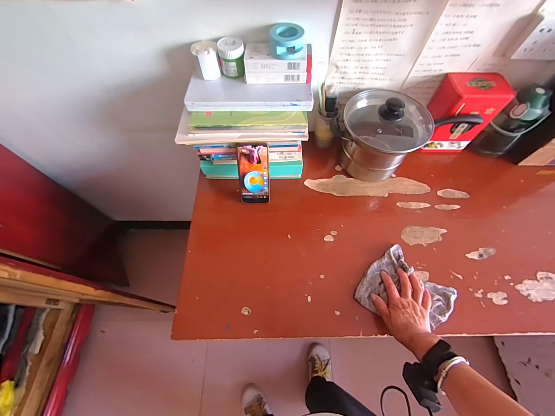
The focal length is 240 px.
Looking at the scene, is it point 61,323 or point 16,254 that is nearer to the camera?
point 16,254

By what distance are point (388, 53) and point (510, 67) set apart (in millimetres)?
343

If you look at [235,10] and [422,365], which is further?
[235,10]

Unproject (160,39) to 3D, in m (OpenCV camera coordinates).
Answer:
(-0.260, -0.375, 0.533)

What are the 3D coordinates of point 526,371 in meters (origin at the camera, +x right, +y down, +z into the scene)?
(0.995, 0.653, 0.957)

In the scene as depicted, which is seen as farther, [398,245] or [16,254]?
[16,254]

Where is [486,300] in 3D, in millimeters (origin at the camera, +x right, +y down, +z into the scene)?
(465, 207, 535)

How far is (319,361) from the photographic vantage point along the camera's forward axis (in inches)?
43.25

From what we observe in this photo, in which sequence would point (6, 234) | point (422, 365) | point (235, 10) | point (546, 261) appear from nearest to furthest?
1. point (422, 365)
2. point (235, 10)
3. point (546, 261)
4. point (6, 234)

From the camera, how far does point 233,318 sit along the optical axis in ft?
1.710

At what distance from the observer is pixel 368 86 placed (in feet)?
2.105

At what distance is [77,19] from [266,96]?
41.5 centimetres

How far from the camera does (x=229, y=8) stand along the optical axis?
50.4cm

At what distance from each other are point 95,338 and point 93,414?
319 millimetres

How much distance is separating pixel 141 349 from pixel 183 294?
0.993 m

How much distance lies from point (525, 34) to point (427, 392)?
29.25 inches

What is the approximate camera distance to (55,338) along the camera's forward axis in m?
1.028

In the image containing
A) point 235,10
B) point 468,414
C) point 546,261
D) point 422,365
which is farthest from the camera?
point 546,261

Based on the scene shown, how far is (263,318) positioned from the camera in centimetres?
52.1

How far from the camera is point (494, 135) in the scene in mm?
693

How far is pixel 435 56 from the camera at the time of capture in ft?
1.871

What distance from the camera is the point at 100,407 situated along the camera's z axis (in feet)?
3.655

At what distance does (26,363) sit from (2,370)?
0.246 feet
